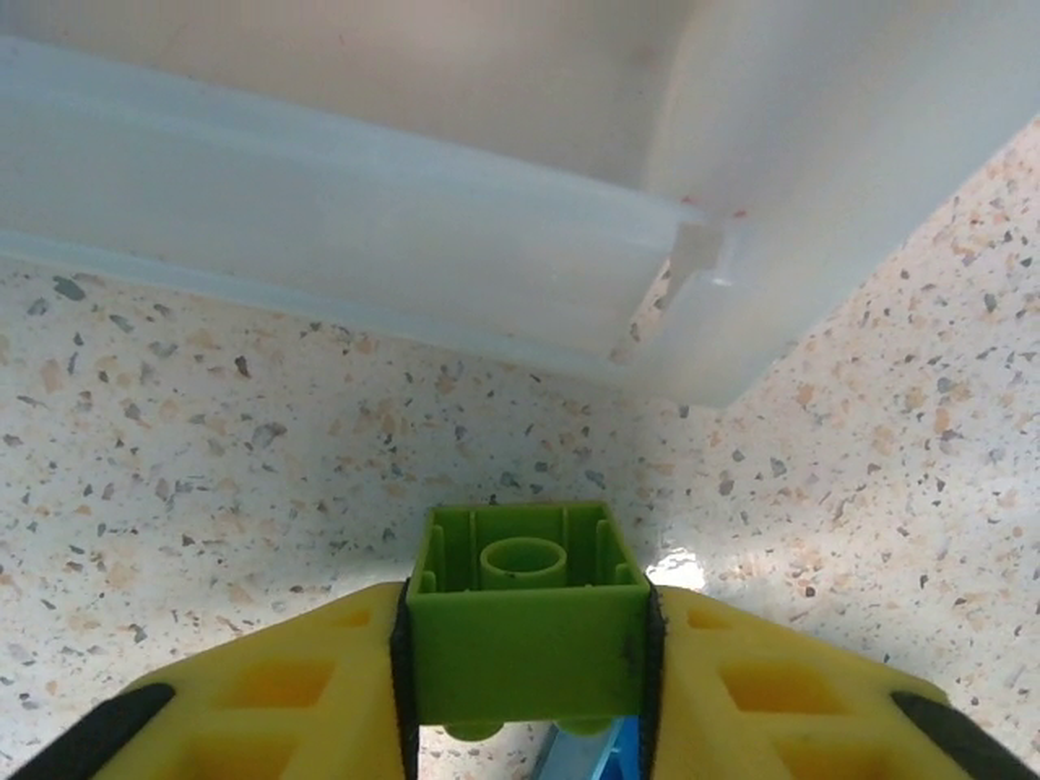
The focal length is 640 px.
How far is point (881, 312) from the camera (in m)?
0.11
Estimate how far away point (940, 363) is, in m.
0.11
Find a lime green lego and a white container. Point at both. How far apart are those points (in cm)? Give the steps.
Lime green lego: pixel (528, 597), depth ≈ 8.4 cm
White container: pixel (810, 122), depth ≈ 4.8 cm
Difference across the image ≈ 5.3 cm
Depth difference = 8.4 - 4.8 = 3.6 cm
Total distance = sqrt(difference across the image^2 + depth difference^2) = sqrt(5.3^2 + 3.6^2) = 6.4 cm
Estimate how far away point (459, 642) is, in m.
0.08
